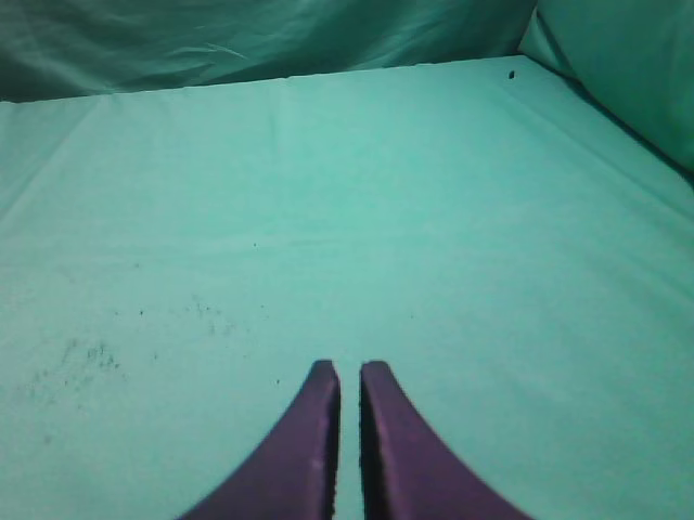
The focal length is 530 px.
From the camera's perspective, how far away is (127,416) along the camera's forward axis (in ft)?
0.951

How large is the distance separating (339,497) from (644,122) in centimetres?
41.4

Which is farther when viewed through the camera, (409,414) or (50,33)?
(50,33)

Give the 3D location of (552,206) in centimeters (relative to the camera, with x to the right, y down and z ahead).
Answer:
(15.7, -2.7, 41.4)

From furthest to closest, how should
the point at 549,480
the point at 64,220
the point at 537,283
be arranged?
the point at 64,220
the point at 537,283
the point at 549,480

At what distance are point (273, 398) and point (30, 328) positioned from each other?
180 millimetres

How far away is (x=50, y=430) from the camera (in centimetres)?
28.6

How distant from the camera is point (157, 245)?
0.417m

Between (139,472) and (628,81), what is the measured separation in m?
0.497

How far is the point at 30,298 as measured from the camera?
0.376 metres

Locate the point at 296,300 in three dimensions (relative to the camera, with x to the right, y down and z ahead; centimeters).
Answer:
(-3.5, 4.0, 35.3)

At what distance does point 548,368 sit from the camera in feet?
0.959

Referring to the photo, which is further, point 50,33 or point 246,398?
point 50,33

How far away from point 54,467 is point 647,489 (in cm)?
28.1

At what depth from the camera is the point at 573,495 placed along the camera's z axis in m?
0.237

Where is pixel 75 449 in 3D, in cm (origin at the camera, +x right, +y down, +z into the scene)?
(-14.1, 10.7, 27.6)

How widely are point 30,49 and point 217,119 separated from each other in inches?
12.23

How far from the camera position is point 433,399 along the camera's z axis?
28.3 cm

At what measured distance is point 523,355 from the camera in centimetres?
30.1

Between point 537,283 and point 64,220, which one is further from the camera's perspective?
point 64,220

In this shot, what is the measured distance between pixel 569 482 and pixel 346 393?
11.5 cm

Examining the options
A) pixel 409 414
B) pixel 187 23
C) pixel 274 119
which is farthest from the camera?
pixel 187 23

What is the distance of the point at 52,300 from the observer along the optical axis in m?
0.372
